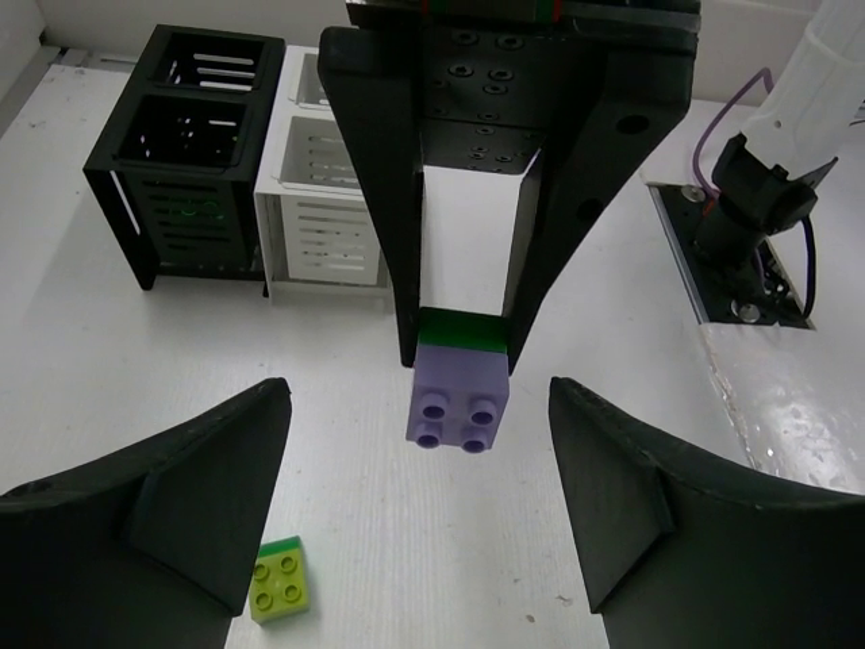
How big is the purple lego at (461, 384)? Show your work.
Physical size ~ 3.4 cm
Endpoints: (454, 446), (465, 349)
Size in pixels = sqrt((465 - 454)**2 + (446 - 349)**2) = 98 px
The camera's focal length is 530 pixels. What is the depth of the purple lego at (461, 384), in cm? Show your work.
Distance = focal length * physical size / size in pixels = 530 * 3.4 / 98 = 18.4 cm
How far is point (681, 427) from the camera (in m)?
0.45
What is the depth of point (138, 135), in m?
0.38
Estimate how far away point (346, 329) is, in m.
0.46
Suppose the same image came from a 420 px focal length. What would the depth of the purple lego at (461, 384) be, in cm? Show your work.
Distance = focal length * physical size / size in pixels = 420 * 3.4 / 98 = 14.6 cm
